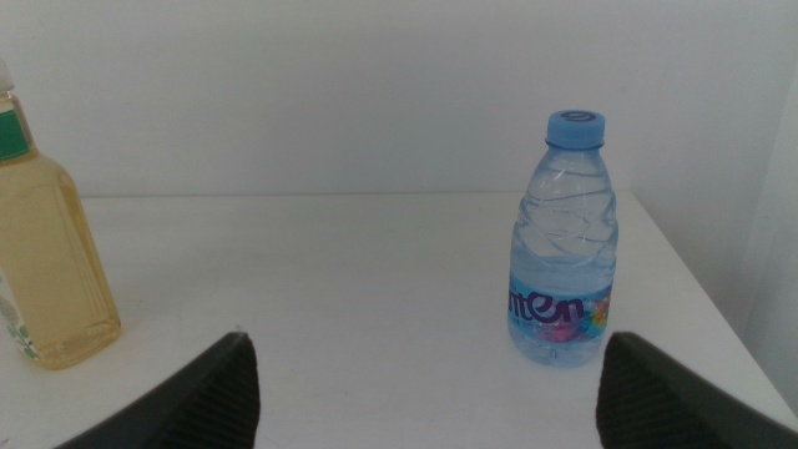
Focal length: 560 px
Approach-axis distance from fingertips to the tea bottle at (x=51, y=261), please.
Something like 23.4cm.
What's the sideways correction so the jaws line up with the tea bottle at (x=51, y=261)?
Best guess: 23.2cm to the left.
